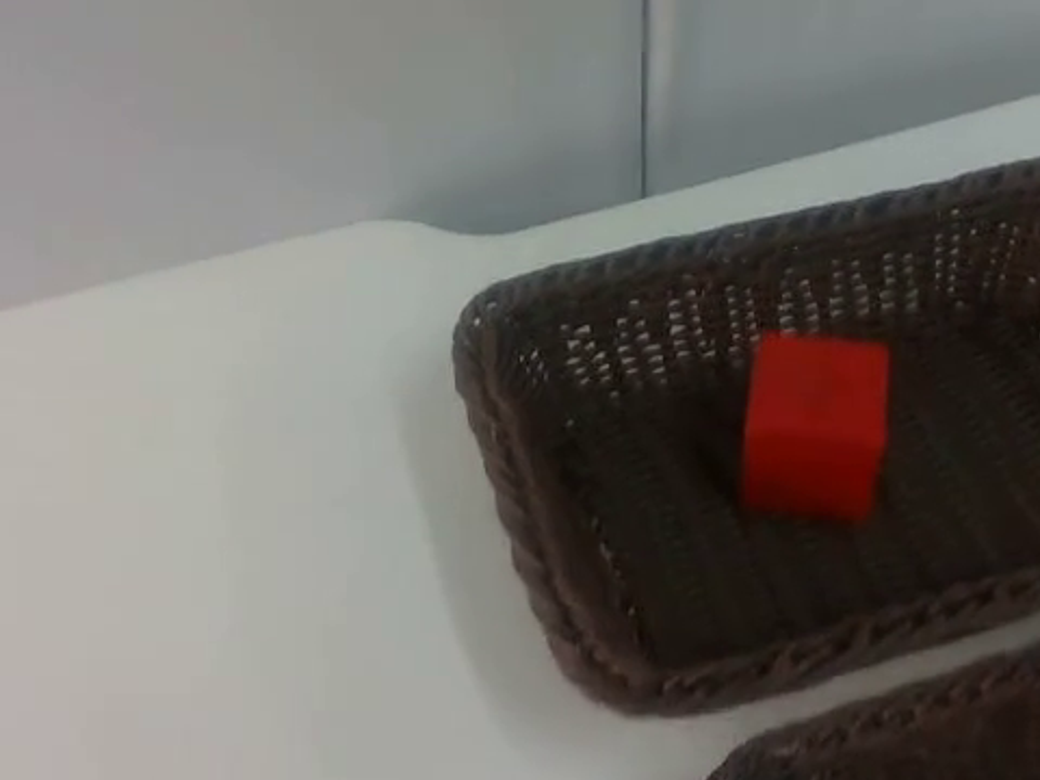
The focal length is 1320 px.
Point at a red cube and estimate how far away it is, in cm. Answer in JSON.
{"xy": [815, 414], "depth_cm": 47.6}
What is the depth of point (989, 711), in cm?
42.9
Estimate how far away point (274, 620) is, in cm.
49.8
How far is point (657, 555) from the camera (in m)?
0.50
